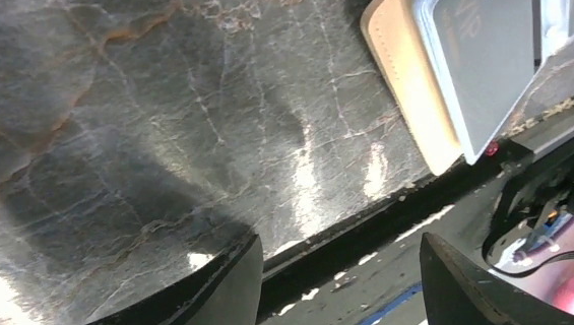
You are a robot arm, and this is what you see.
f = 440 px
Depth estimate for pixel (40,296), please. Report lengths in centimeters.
11.7
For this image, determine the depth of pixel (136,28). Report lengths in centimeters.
9.6
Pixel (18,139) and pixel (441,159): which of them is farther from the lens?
pixel (441,159)
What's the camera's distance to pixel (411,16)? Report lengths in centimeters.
12.4
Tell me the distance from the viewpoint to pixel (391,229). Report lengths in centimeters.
21.3
